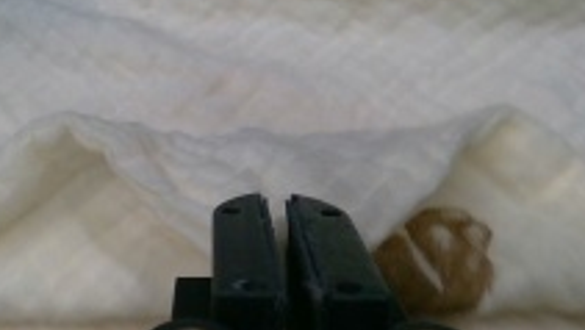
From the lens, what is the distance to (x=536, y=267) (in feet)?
0.426

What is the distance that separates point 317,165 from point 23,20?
4.31 inches

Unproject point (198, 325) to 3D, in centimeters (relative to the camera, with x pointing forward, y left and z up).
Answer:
(7.2, 1.2, -2.0)

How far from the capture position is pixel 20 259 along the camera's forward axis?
0.443 ft

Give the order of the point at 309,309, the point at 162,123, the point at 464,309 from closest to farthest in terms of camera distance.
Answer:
the point at 309,309 → the point at 464,309 → the point at 162,123

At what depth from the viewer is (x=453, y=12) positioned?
19.0 centimetres

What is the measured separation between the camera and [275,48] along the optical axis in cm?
18.7

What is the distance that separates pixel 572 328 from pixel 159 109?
11.8 cm

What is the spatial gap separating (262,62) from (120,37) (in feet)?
0.148

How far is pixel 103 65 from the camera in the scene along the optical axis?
18.1cm

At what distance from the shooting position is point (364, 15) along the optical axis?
0.190 m

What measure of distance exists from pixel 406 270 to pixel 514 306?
0.023m

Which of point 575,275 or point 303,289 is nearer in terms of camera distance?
point 303,289

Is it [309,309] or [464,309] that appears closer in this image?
[309,309]

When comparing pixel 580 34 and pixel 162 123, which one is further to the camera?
pixel 580 34

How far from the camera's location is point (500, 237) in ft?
0.447

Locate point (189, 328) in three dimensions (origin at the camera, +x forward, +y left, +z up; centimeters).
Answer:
(7.1, 1.2, -2.0)

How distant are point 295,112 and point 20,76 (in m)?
0.085

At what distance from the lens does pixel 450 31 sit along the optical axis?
190 millimetres

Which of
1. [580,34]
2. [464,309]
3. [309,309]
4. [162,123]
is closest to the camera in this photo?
[309,309]

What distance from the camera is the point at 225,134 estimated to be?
0.553 feet

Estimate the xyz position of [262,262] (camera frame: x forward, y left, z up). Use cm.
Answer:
(8.4, 0.4, -1.4)

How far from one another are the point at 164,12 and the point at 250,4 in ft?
0.092
